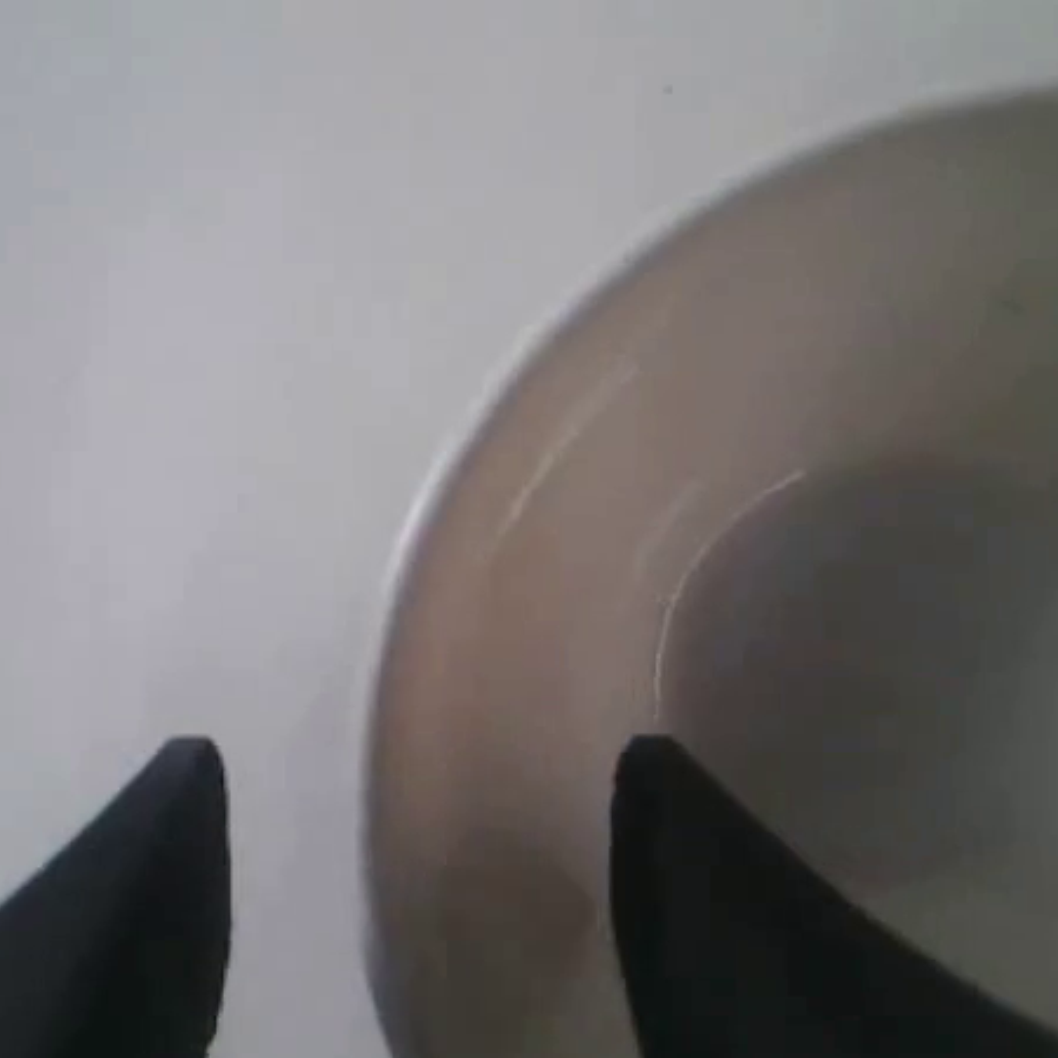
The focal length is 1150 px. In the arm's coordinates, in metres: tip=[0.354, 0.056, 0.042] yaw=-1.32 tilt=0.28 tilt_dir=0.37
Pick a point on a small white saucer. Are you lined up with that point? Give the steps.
Small white saucer: at (786, 586)
Where the gripper would land: (425, 738)
Error right in the picture ≈ 0.045 m
Error up in the picture ≈ 0.020 m
Picture right, in the arm's axes = (cos(yaw), sin(yaw)) = (cos(-1.32), sin(-1.32)) = (0.248, -0.969)
Picture up, in the arm's axes = (-sin(yaw), cos(yaw)) = (0.969, 0.248)
Move = error right × picture right + error up × picture up = 0.045 × (0.248, -0.969) + 0.020 × (0.969, 0.248) = (0.031, -0.039) m
Target = tip + move = (0.354, 0.056) + (0.031, -0.039) = (0.385, 0.017) m
Length of the move = √(0.031² + (-0.039)²) = 0.050 m
Lined up (within 0.02 m)? 0.050 ≥ 0.02, so no
